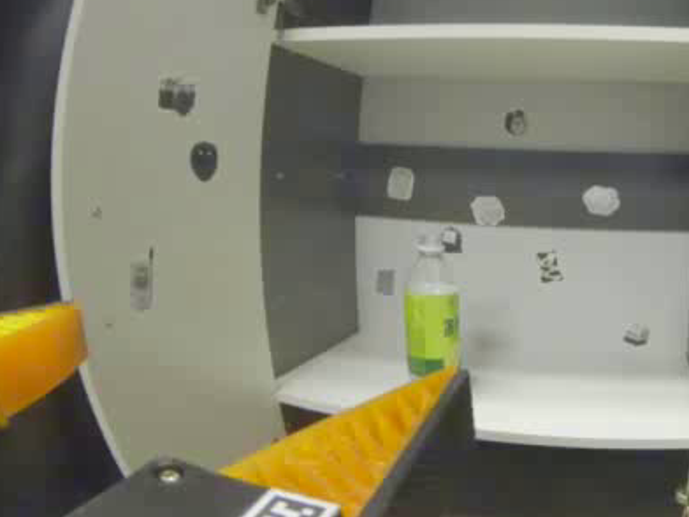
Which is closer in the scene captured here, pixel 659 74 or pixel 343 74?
pixel 659 74

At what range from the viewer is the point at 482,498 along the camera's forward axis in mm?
786

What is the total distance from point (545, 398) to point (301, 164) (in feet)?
1.467

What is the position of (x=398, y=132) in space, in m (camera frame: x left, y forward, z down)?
(-0.079, 0.838, -0.214)

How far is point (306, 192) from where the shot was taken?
730 millimetres

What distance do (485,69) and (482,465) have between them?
69.7cm

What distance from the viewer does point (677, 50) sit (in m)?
0.445

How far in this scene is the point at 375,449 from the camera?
0.123 metres

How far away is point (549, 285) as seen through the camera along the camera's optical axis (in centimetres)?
78.5

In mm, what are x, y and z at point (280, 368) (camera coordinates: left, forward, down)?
(89, 700, 153)

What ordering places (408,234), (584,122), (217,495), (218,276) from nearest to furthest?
(217,495), (218,276), (584,122), (408,234)

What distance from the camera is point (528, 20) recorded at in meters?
0.722

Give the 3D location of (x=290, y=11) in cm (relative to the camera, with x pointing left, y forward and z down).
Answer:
(8.2, 59.5, -30.3)

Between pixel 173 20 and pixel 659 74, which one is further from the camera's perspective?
pixel 659 74

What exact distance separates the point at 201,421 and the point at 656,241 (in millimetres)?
642

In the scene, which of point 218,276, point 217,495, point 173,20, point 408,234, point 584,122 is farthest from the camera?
point 408,234

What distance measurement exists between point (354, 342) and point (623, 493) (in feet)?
1.572

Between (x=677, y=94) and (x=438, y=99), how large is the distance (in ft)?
1.164

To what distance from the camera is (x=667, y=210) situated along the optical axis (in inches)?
26.87

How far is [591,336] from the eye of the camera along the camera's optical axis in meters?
0.774

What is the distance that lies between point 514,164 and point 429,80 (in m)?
0.194

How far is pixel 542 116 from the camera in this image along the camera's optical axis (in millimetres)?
735

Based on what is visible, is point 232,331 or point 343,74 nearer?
point 232,331
